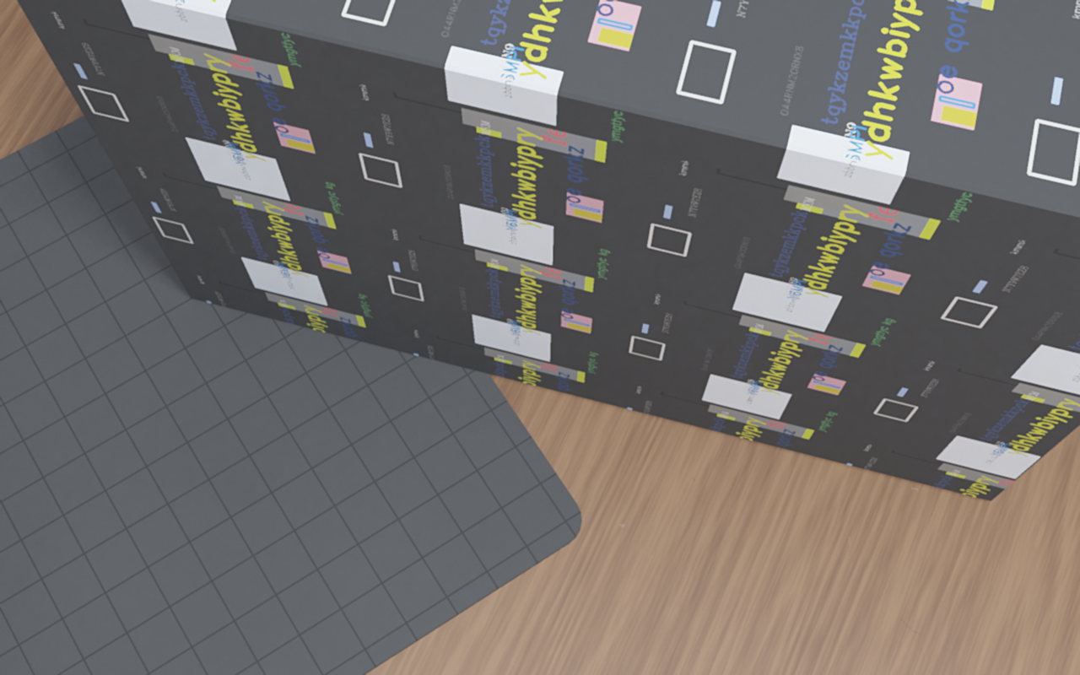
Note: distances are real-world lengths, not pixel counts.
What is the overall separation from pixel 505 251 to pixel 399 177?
42 millimetres

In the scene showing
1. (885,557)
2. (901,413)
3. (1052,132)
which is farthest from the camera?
(885,557)

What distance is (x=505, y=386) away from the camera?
0.497m

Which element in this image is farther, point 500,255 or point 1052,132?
point 500,255

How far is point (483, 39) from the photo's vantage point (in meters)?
0.316

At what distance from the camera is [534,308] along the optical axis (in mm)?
429

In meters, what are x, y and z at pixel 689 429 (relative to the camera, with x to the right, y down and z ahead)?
(0.052, 0.032, 0.492)

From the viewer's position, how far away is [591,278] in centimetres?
39.7

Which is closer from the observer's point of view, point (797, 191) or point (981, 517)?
point (797, 191)

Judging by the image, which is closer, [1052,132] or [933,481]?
[1052,132]

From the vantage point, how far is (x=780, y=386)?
435 millimetres

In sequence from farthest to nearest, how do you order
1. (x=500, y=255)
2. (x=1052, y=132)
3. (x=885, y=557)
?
1. (x=885, y=557)
2. (x=500, y=255)
3. (x=1052, y=132)

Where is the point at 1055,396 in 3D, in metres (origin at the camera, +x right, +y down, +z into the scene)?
(0.142, 0.016, 0.388)

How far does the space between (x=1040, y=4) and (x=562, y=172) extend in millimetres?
116

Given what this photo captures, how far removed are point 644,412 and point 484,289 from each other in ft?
0.302

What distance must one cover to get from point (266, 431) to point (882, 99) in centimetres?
26.1

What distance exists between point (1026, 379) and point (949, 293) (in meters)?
0.051

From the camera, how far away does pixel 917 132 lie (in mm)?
307

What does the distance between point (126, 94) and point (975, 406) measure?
0.252 metres

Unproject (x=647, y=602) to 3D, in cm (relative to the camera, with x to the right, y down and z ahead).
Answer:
(3.6, 8.8, 46.9)

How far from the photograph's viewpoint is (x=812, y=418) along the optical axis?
1.485 feet

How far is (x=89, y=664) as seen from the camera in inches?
18.10

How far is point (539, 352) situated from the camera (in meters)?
0.463
